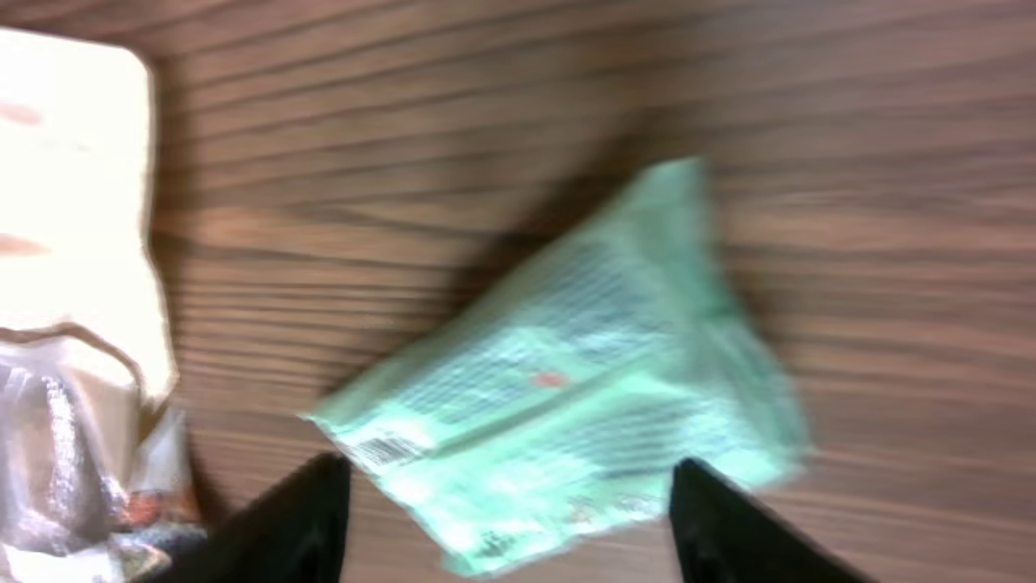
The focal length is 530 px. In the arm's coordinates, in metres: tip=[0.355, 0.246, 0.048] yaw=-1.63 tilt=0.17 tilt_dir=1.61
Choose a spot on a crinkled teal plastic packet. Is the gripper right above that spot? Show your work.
Crinkled teal plastic packet: pixel (602, 374)
Where the gripper would land: (536, 382)
Gap right in the picture ≈ 0.016 m
Gap up in the picture ≈ 0.005 m
Picture right, in the arm's axes = (cos(yaw), sin(yaw)) = (cos(-1.63), sin(-1.63)) = (-0.059, -0.998)
Picture up, in the arm's axes = (-sin(yaw), cos(yaw)) = (0.998, -0.059)
Move = gap right × picture right + gap up × picture up = 0.016 × (-0.059, -0.998) + 0.005 × (0.998, -0.059) = (0.004, -0.016) m
New position = tip + move = (0.355, 0.246) + (0.004, -0.016) = (0.359, 0.230) m
Distance to move = √(0.004² + (-0.016)²) = 0.016 m
Lined up (within 0.02 m)? 0.016 < 0.02, so yes
